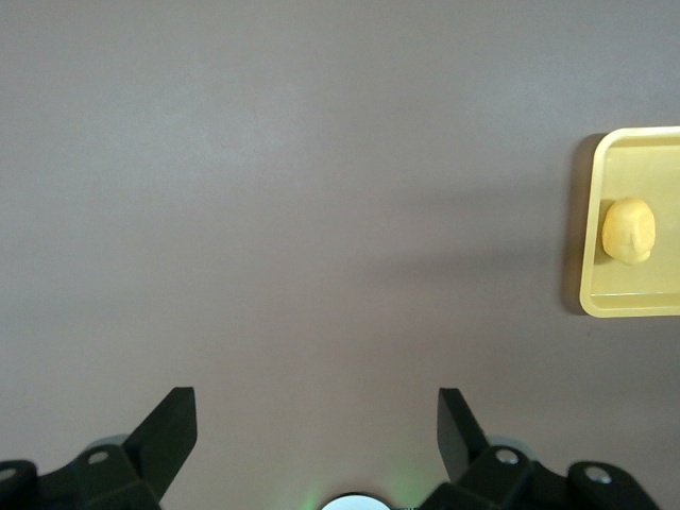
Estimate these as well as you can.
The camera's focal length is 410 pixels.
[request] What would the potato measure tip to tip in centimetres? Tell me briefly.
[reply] Maybe 8.9 cm.
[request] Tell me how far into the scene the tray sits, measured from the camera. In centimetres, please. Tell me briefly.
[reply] Roughly 56.3 cm.
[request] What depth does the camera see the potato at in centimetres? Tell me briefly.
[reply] I'd estimate 54.0 cm.
